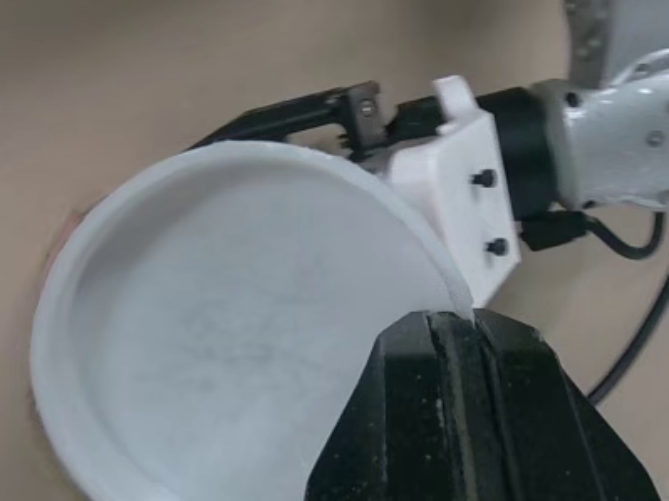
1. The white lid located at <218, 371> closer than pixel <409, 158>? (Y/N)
Y
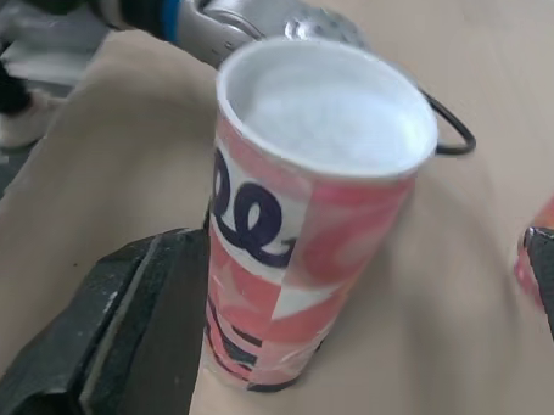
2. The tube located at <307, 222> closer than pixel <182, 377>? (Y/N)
N
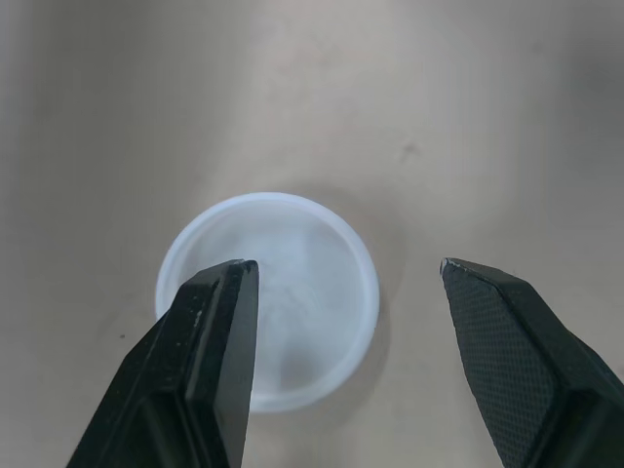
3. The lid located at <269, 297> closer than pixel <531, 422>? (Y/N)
N
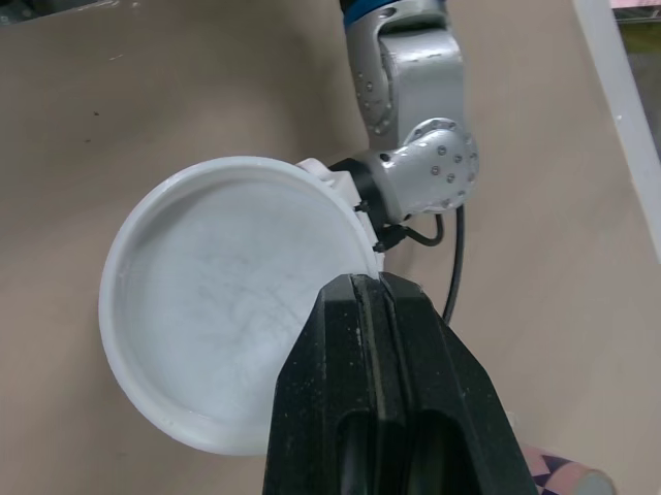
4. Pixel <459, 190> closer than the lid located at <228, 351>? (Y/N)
N
